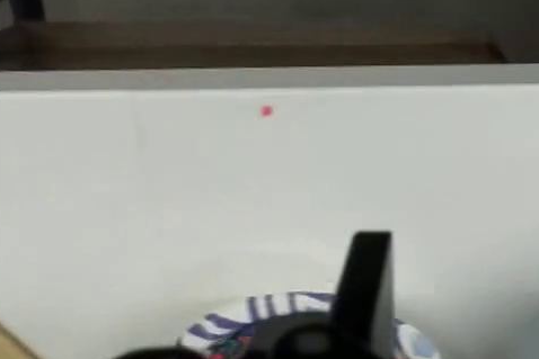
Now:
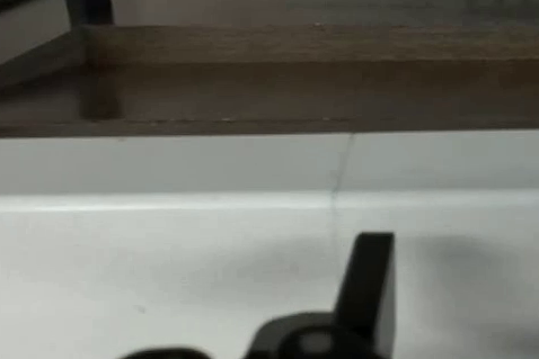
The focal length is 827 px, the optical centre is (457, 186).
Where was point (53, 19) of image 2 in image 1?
[1, 17]
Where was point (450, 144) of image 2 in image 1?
[199, 73]
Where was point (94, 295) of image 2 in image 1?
[21, 140]
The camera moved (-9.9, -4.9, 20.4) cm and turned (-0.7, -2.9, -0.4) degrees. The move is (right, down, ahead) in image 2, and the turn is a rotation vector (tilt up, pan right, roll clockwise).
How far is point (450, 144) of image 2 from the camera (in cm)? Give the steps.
In image 1: (199, 73)
Lens distortion: small
With the camera's turn undone = (199, 73) rotated by (0.7, 2.9, 0.4) degrees = (245, 63)
Parallax in x = 245 - 450 = -205 px
Pixels from centre = 245 - 457 = -212 px
Depth = (focal length · move right - pixels from centre · move ahead) / parallax = (827 · (-9.9) - (-212) · 20.4) / (-205) = (-8187.3 - (-4324.8)) / (-205) = -3862.5 / (-205) = 18.8 cm
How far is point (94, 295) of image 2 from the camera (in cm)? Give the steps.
In image 1: (21, 140)
Lens distortion: small
With the camera's turn undone = (21, 140) rotated by (0.7, 2.9, 0.4) degrees = (73, 128)
Parallax in y = 128 - 295 = -167 px
Pixels from centre = 128 - 186 = -58 px
Depth = (focal length · move down - pixels from centre · move ahead) / parallax = (827 · (-4.9) - (-58) · 20.4) / (-167) = (-4052.3 - (-1183.2)) / (-167) = -2869.1 / (-167) = 17.2 cm
